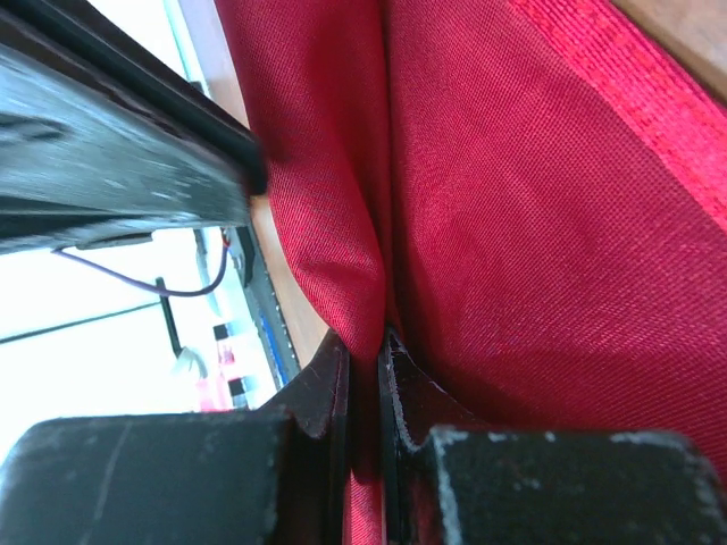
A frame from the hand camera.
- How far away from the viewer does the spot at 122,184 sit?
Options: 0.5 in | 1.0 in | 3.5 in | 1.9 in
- 3.5 in
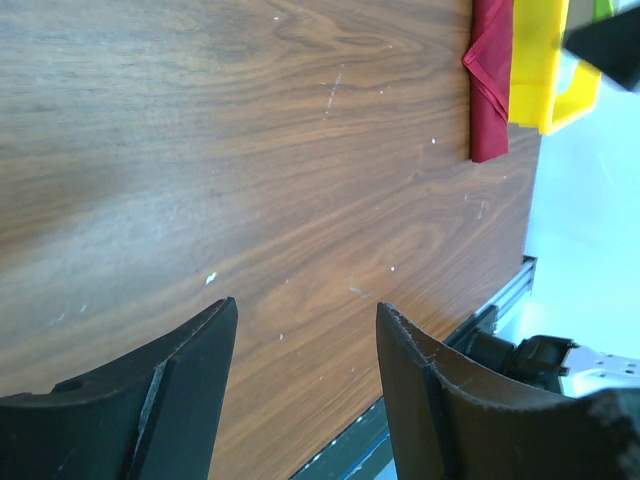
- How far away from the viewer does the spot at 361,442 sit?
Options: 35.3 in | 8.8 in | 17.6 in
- 17.6 in
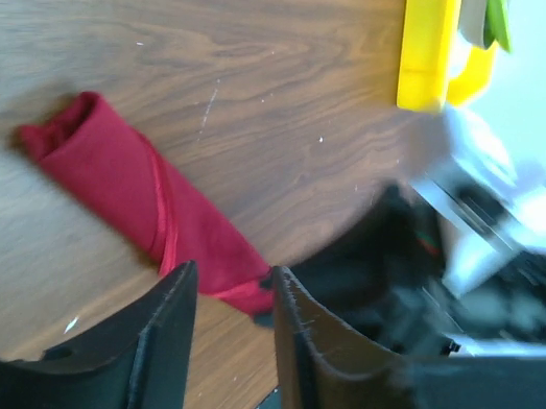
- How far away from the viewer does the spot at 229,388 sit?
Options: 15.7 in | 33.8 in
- 15.7 in
